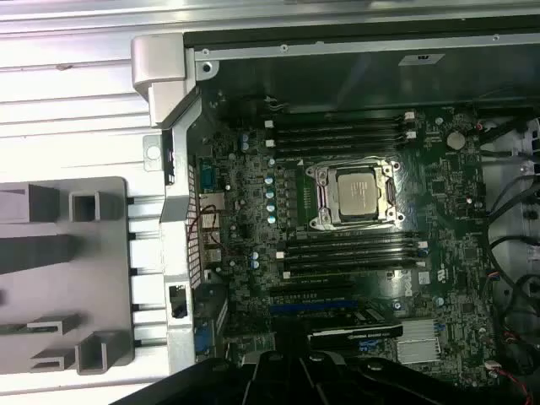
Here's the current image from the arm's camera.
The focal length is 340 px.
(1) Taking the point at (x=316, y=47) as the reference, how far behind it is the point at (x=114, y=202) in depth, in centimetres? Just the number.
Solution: 15.1
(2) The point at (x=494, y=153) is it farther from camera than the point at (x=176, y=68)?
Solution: yes
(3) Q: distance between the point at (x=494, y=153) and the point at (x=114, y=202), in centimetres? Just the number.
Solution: 42.6
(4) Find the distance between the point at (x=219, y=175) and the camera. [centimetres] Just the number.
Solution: 35.8
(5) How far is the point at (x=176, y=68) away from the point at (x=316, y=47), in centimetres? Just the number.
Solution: 9.0
